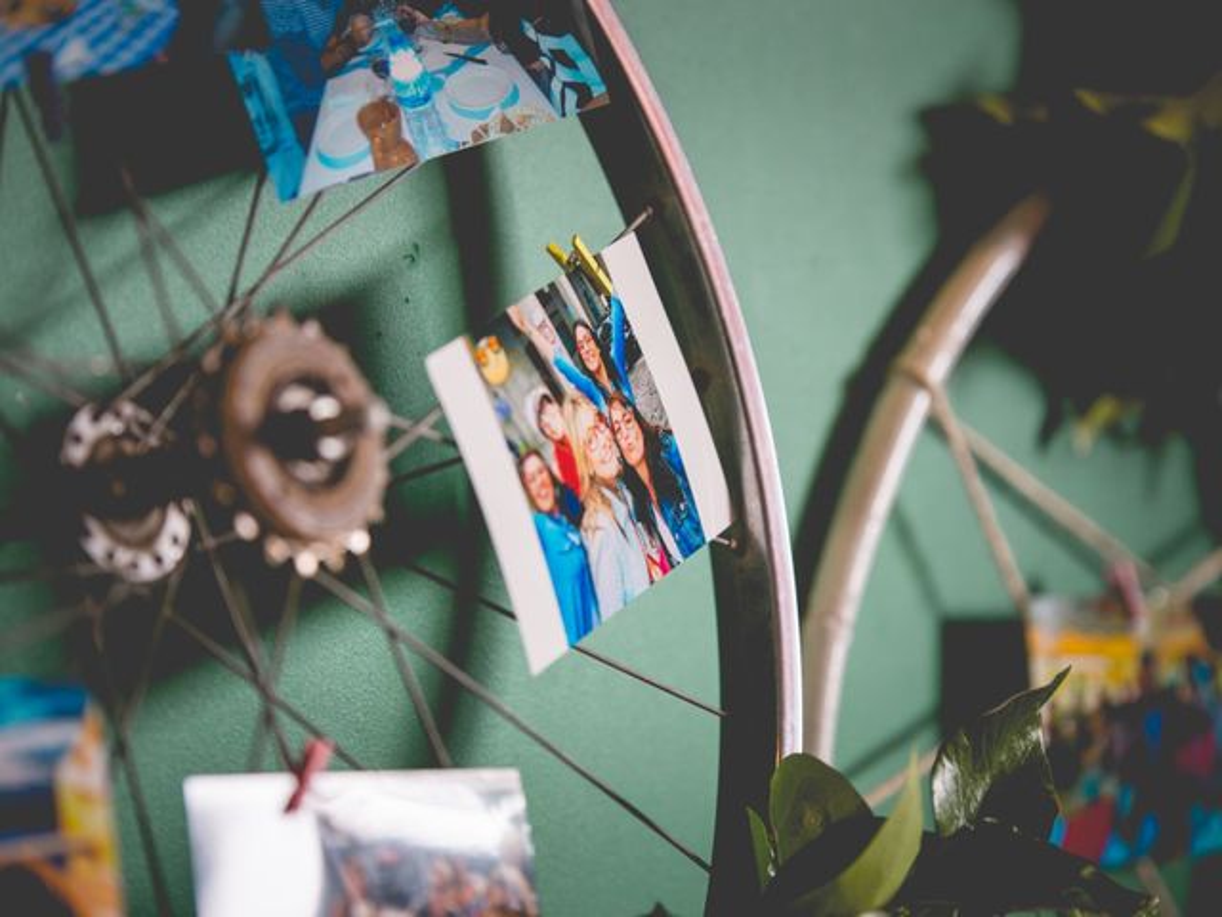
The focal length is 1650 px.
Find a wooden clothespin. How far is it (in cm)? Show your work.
Pixel: (310, 770)
Edge pixels: (287, 812), (325, 740)
Size in pixels = sqrt((325 - 287)^2 + (812 - 740)^2) = 81 px
Physical size ≈ 2.5 cm
Depth = focal length * physical size / size in pixels = 1650 * 2.5 / 81 = 50.9 cm
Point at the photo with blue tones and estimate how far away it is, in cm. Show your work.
Pixel: (585, 447)
Edge pixels: (573, 272), (592, 627)
Size in pixels = sqrt((592 - 573)^2 + (627 - 272)^2) = 356 px
Physical size ≈ 11.8 cm
Depth = focal length * physical size / size in pixels = 1650 * 11.8 / 356 = 54.7 cm
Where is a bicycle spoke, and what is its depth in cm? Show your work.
Pixel: (506, 713)
Edge pixels: (319, 572), (709, 870)
Size in pixels = sqrt((709 - 319)^2 + (870 - 572)^2) = 491 px
Physical size ≈ 16.1 cm
Depth = focal length * physical size / size in pixels = 1650 * 16.1 / 491 = 54.1 cm
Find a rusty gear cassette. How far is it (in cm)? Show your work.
Pixel: (294, 442)
Edge pixels: (258, 319), (331, 568)
Size in pixels = sqrt((331 - 258)^2 + (568 - 319)^2) = 259 px
Physical size ≈ 7.4 cm
Depth = focal length * physical size / size in pixels = 1650 * 7.4 / 259 = 47.1 cm
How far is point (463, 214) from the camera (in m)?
0.634
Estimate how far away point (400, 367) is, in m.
0.613
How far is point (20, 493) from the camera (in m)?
0.526
